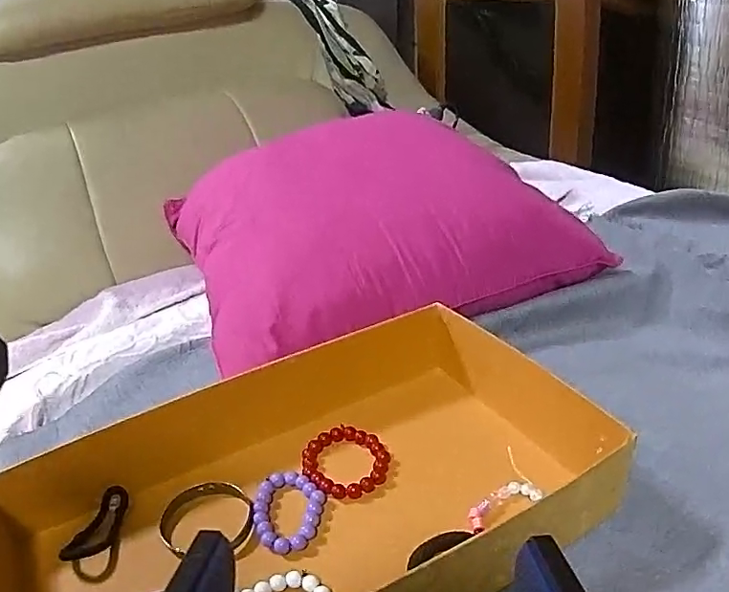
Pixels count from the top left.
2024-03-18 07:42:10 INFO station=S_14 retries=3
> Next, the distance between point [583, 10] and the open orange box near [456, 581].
That's roughly 94.9 centimetres.
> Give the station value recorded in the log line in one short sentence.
The station value is S_14.
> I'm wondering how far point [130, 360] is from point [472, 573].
That's roughly 39.5 centimetres.
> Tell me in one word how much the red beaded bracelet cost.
Unknown
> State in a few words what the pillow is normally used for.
Resting the head
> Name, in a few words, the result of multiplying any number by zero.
Always zero
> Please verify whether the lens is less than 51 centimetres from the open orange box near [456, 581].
Yes
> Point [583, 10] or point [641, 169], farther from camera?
I think point [641, 169].
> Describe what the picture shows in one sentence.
A shallow box holding bracelets and other small accessories sits in front of a bright pink pillow on a bed with a padded headboard.
